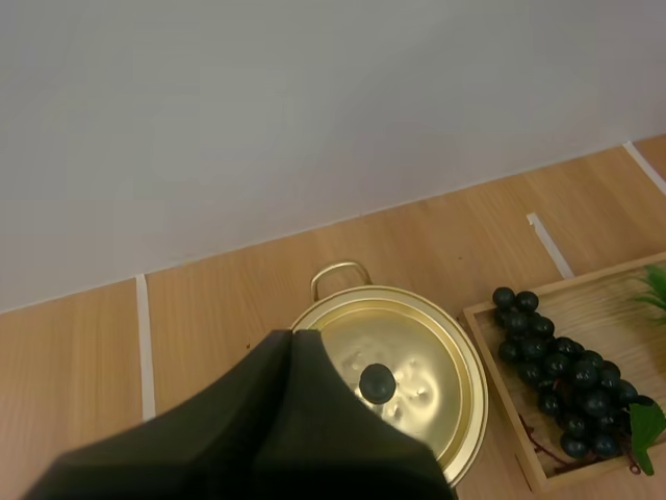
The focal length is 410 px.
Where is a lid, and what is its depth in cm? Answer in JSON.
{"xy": [416, 359], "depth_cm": 32.5}
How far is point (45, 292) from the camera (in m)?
0.442
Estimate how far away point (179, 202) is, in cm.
37.8
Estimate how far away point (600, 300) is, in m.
0.403
